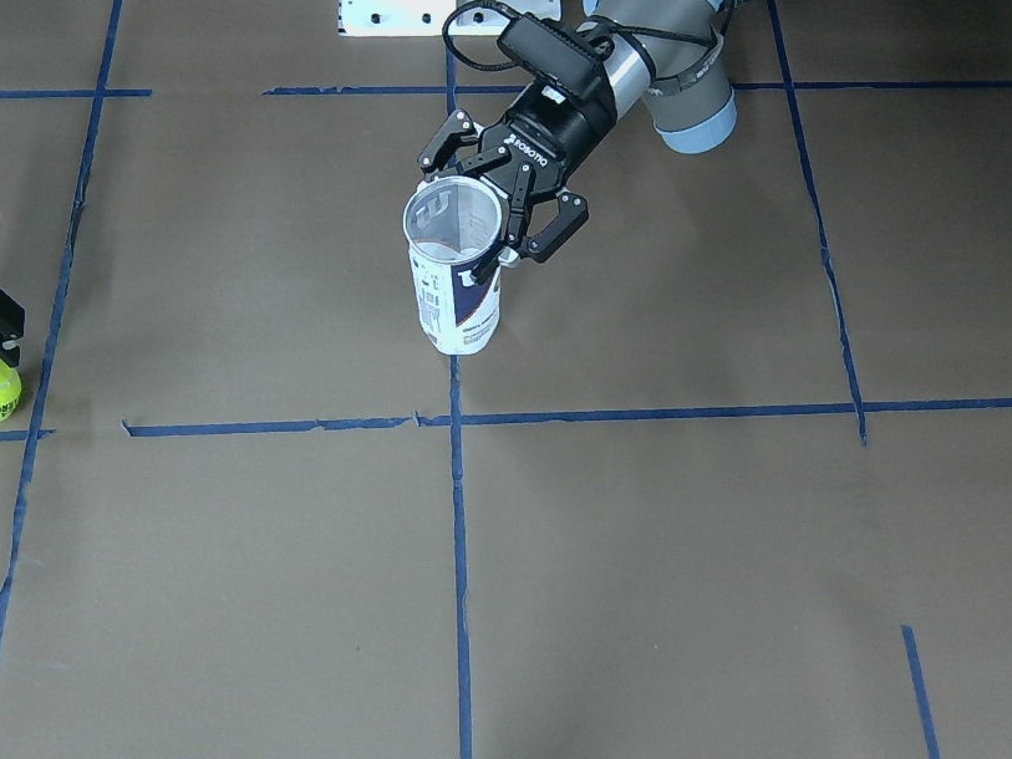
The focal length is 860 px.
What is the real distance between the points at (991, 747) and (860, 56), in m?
0.758
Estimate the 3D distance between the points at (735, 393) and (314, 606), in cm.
44.5
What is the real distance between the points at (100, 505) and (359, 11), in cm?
61.5
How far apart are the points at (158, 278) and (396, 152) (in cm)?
28.5
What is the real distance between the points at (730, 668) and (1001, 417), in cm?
37.9
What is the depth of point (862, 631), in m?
0.766
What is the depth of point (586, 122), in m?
0.678
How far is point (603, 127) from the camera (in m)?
0.690
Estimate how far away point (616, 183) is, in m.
0.957
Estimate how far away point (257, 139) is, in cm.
95.6
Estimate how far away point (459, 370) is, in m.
0.853
